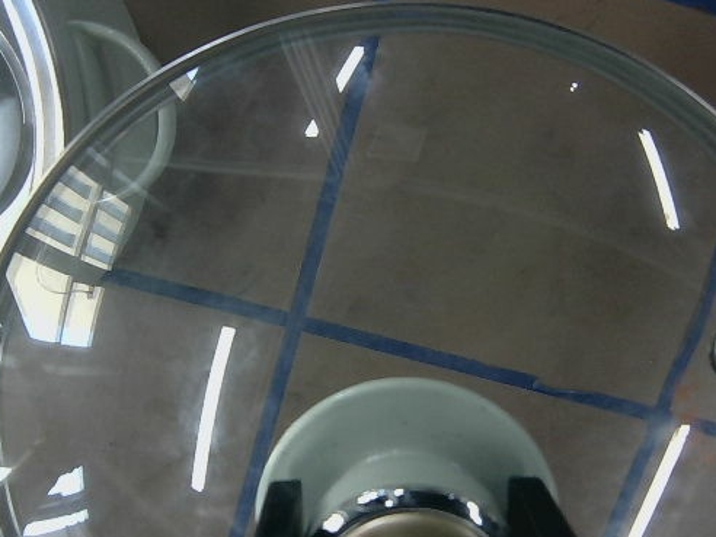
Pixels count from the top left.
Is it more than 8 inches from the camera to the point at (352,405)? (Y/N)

N.

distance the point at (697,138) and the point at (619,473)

Taking depth into account, the point at (697,138) and the point at (619,473) are 9.4 inches apart.

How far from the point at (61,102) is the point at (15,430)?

Straight-line distance, the point at (15,430) to the point at (61,102): 4.7 inches.

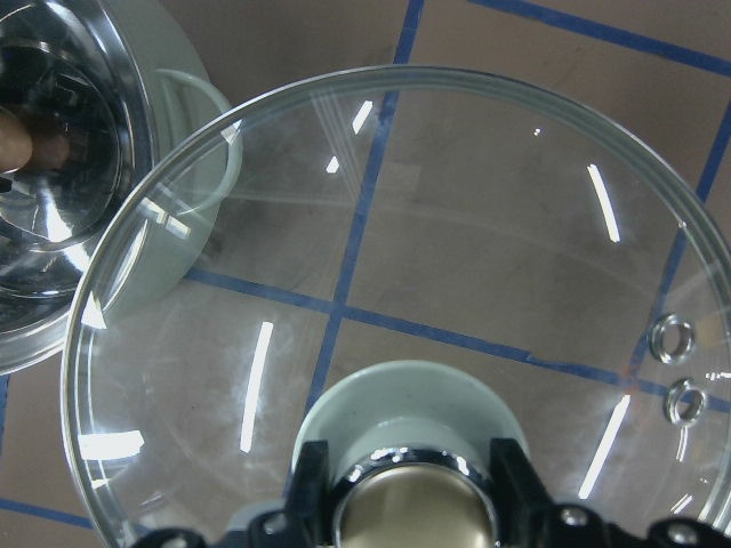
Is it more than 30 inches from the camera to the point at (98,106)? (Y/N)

N.

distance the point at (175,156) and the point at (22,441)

Taking depth into account, the point at (175,156) and the point at (22,441) are 14.4 inches apart.

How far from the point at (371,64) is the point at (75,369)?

Straight-line distance, the point at (75,369) to the point at (371,64): 10.7 inches.

